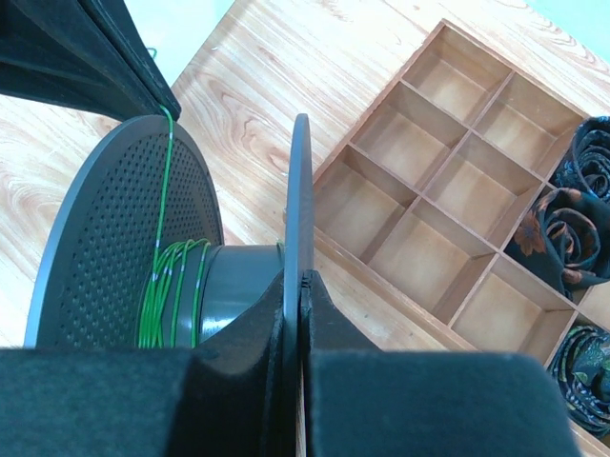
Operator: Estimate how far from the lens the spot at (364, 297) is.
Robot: approximately 0.392 m
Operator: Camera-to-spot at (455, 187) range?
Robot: approximately 0.416 m
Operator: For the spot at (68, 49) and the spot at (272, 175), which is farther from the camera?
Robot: the spot at (272, 175)
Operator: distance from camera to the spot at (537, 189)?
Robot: approximately 0.370 m
